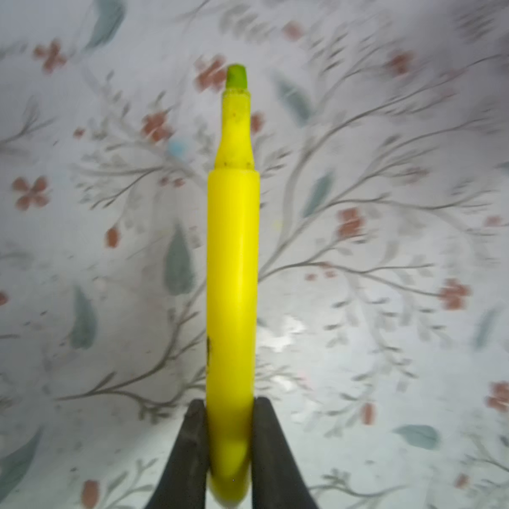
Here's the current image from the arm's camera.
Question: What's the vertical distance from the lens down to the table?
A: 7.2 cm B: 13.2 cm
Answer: B: 13.2 cm

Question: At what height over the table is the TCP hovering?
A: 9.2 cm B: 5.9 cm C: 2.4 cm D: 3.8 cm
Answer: D: 3.8 cm

